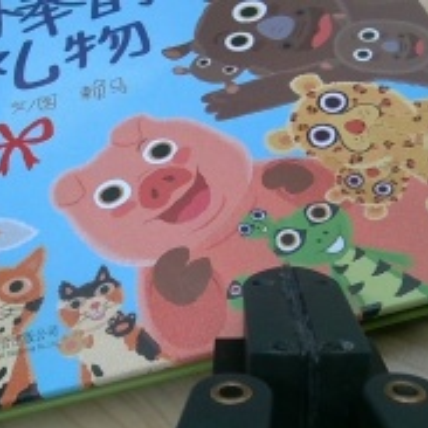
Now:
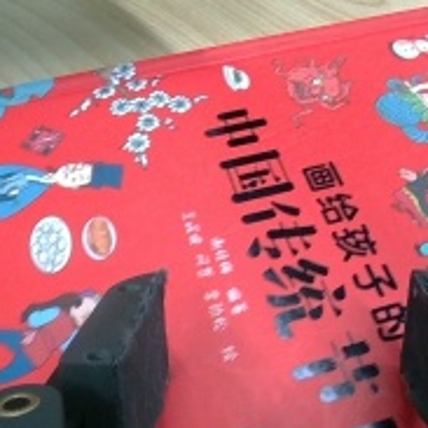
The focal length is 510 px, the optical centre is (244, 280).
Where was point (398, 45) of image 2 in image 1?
out of view
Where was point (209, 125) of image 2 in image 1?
out of view
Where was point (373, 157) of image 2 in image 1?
out of view
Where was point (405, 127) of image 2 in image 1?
out of view
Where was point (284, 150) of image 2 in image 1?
out of view
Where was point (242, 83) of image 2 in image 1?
out of view
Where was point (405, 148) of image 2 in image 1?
out of view
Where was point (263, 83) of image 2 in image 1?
out of view
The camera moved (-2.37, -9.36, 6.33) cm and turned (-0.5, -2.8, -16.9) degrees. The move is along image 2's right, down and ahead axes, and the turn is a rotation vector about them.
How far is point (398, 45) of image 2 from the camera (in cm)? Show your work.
In image 1: out of view, so can't triangulate
Depth by eye ≈ 16.6 cm
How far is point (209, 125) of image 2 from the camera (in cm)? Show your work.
In image 1: out of view, so can't triangulate
Depth by eye ≈ 14.8 cm
